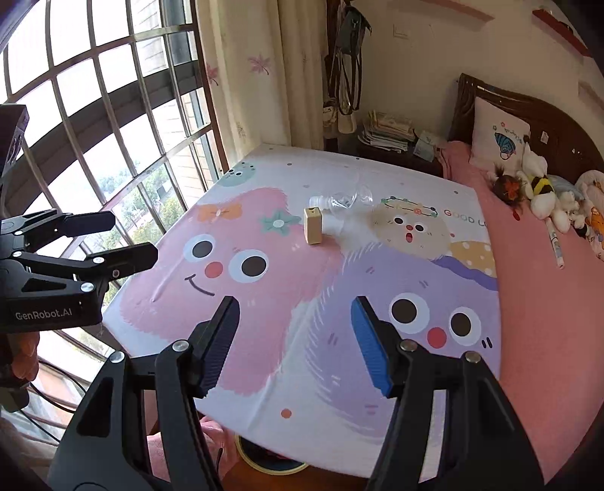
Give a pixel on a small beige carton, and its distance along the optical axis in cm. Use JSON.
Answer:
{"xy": [312, 226], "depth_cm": 38.4}

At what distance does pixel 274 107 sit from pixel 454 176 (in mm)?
828

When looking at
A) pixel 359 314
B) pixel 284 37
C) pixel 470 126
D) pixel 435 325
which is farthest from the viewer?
pixel 470 126

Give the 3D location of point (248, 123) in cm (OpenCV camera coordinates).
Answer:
(-15.0, -35.5, 65.3)

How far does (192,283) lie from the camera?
37.2cm

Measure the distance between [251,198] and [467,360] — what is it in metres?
0.51

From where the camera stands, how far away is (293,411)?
229mm

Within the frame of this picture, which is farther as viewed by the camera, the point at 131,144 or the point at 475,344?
the point at 131,144

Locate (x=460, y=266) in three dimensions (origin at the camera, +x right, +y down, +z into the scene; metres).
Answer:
(0.302, 0.054, 0.350)

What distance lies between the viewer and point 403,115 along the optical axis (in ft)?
3.79

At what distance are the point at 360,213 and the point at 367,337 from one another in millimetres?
386

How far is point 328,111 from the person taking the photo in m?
0.97

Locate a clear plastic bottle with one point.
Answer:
[340, 206]

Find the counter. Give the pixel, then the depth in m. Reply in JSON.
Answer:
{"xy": [264, 302], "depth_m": 0.342}

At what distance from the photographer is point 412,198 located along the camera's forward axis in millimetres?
487

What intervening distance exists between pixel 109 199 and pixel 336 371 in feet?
2.13

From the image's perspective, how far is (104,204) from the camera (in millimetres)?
450

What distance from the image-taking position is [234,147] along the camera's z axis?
2.154ft

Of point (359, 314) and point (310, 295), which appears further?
point (310, 295)

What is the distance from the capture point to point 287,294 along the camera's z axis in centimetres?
35.0
